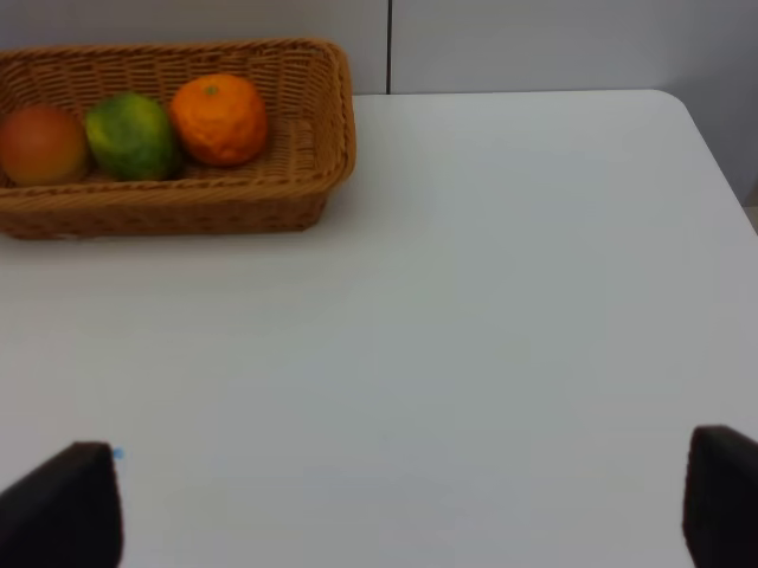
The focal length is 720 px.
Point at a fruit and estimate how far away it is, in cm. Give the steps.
Pixel: (217, 109)
Endpoints: (203, 76), (239, 163)
Apparent span = sqrt((239 - 203)**2 + (163 - 76)**2) = 94 px
True span ~ 6.9 cm
Depth = focal length * true span / apparent span = 720 * 6.9 / 94 = 52.9 cm
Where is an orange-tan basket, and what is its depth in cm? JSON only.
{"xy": [277, 192], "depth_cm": 47.4}
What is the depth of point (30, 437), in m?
0.418
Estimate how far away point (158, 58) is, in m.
0.577
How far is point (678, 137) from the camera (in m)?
0.616
